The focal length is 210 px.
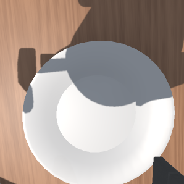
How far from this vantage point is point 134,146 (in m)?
0.224

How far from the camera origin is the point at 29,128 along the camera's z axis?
0.197 meters

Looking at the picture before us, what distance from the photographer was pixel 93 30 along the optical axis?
8.28 inches

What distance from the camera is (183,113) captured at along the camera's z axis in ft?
0.777

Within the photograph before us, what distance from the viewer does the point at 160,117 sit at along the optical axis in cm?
21.8

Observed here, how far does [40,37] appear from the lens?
0.668 feet

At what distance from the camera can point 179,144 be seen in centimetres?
24.2

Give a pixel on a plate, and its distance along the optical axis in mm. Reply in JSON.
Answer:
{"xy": [98, 114], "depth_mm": 219}
